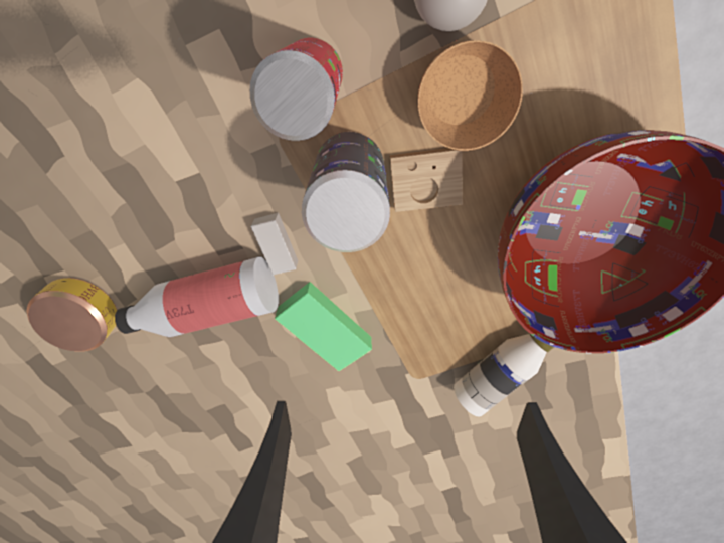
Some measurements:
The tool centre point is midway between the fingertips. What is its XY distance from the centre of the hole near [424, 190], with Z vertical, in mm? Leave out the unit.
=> 69
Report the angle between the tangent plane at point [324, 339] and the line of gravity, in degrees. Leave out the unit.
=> 90
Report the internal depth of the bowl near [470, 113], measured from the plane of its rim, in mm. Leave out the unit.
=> 37
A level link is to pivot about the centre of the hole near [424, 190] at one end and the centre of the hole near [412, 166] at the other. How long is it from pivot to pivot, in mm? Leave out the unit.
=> 28
